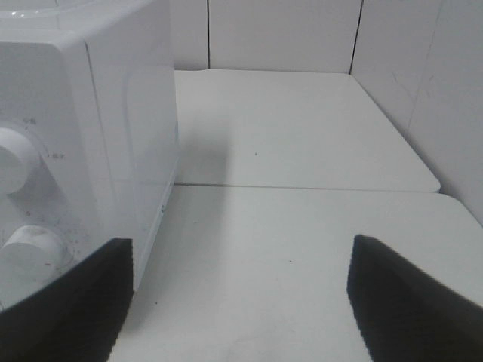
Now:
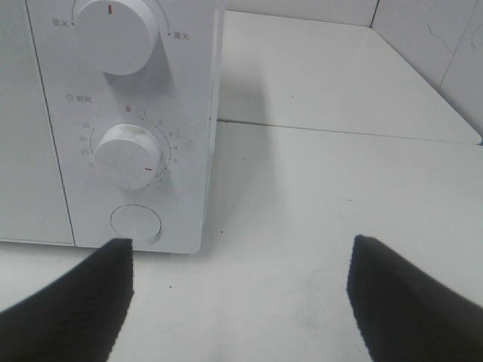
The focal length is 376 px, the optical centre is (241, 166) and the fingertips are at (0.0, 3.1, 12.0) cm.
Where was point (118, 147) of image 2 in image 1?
[17, 249]
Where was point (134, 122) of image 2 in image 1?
[36, 223]
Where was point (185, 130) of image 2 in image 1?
[81, 226]
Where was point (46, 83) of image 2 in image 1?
out of view
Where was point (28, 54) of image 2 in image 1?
out of view
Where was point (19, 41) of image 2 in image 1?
out of view
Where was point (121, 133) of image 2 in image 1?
[21, 236]
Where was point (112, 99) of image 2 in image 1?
[13, 208]
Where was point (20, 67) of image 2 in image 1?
out of view
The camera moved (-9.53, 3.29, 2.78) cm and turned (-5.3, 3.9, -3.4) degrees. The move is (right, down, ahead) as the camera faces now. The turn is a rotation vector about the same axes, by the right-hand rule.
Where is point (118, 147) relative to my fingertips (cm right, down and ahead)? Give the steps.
Same point in image 1: (17, 249)
Lens distortion: small
Without the rotation = (17, 249) rotated by (5.3, -3.9, 3.4) degrees = (-19, 202)
Shift in x = -19 − 118 = -137 px
Pixels from centre = -19 − 241 = -260 px
Depth = (focal length × move right − pixels from centre × move ahead) ÷ shift = (376 × (-9.53) − (-260) × 2.78) ÷ (-137) = (-3583.28 − (-722.8)) ÷ (-137) = -2860.48 ÷ (-137) = 20.9 cm
Right of the camera = (x − centre x) × depth ÷ focal length = (118 − 241) × 20.9 ÷ 376 = -6.8 cm
Down from the camera = (y − centre y) × depth ÷ focal length = (147 − 166) × 20.9 ÷ 376 = -1.1 cm
From the fingertips = (right, down, depth) − fingertips = (-6.8, -1.1, 20.9) − (0.0, 3.1, 12.0) = (-6.8, -4.2, 8.9) cm
Between the fingers? no
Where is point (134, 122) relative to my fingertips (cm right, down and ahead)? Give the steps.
Same point in image 1: (36, 223)
Lens distortion: small
Without the rotation = (36, 223) rotated by (5.3, -3.9, 3.4) degrees = (1, 176)
Shift in x = 1 − 134 = -133 px
Pixels from centre = 1 − 241 = -240 px
Depth = (focal length × move right − pixels from centre × move ahead) ÷ shift = (376 × (-9.53) − (-240) × 2.78) ÷ (-133) = (-3583.28 − (-667.2)) ÷ (-133) = -2916.08 ÷ (-133) = 21.9 cm
Right of the camera = (x − centre x) × depth ÷ focal length = (134 − 241) × 21.9 ÷ 376 = -6.2 cm
Down from the camera = (y − centre y) × depth ÷ focal length = (122 − 166) × 21.9 ÷ 376 = -2.6 cm
From the fingertips = (right, down, depth) − fingertips = (-6.2, -2.6, 21.9) − (0.0, 3.1, 12.0) = (-6.2, -5.7, 9.9) cm
Between the fingers? no
